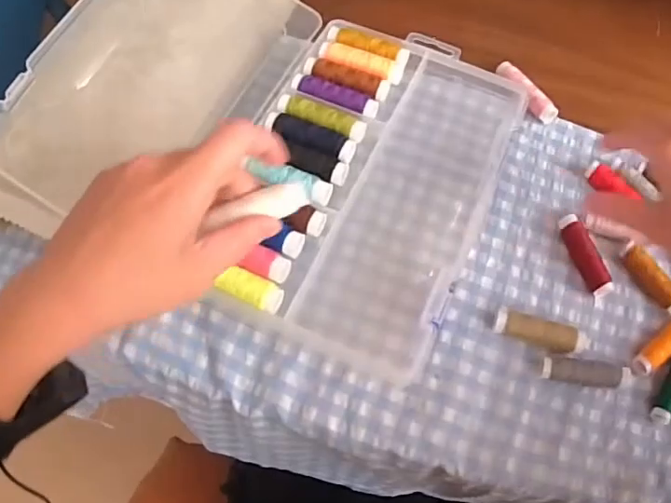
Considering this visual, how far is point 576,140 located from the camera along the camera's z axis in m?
0.42

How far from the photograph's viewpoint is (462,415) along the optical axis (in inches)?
13.26

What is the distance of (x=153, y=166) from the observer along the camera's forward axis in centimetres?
23.4

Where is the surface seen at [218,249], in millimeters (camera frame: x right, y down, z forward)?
(-53, -1, 255)

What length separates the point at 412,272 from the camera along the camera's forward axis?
371 millimetres

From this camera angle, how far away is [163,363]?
1.173ft

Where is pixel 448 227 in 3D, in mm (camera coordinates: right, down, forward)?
(77, -17, 390)

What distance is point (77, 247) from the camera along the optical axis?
0.22 meters

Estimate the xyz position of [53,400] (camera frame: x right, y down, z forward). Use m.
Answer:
(-0.149, 0.077, 0.267)

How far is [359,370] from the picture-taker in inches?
13.80

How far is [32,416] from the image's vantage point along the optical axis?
0.854 ft

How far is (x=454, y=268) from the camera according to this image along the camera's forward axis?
1.090ft
